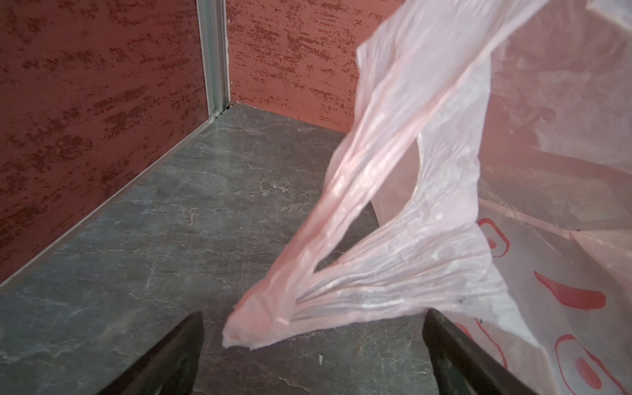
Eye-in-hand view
Input: Give me the depth of the surface at (104,233). Measure in inches.
Output: 8.2
Input: The surface at (135,119) — depth in inches?
Output: 11.8
Input: What's the range from the camera to the surface at (452,371) in inches?
Output: 3.1
Input: Tell me the distance from the viewpoint to the surface at (195,322). Measure in inches.
Output: 3.5
